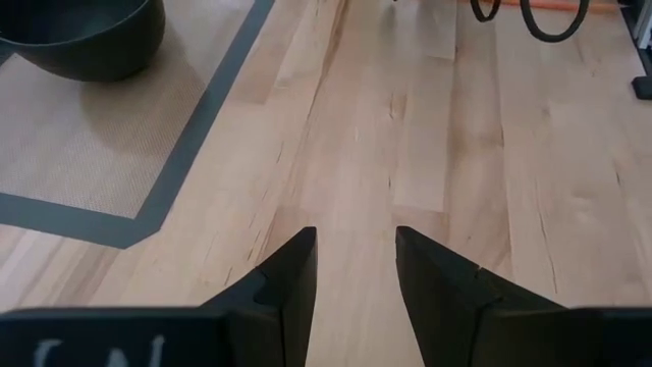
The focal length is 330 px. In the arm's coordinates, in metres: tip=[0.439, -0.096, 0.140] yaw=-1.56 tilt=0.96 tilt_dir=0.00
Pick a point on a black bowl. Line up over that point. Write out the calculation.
Black bowl: at (89, 40)
Going straight down, the gripper lands at: (342, 333)
Offset right in the picture ≈ -0.212 m
Offset up in the picture ≈ 0.211 m
Picture right, in the arm's axes = (cos(yaw), sin(yaw)) = (cos(-1.56), sin(-1.56)) = (0.011, -1.000)
Picture up, in the arm's axes = (-sin(yaw), cos(yaw)) = (1.000, 0.011)
Move = offset right × picture right + offset up × picture up = -0.212 × (0.011, -1.000) + 0.211 × (1.000, 0.011) = (0.209, 0.214) m
Target = tip + move = (0.439, -0.096) + (0.209, 0.214) = (0.648, 0.118) m
Length of the move = √(0.209² + 0.214²) = 0.299 m
Lined up already (within 0.02 m)? 0.299 ≥ 0.02, so no
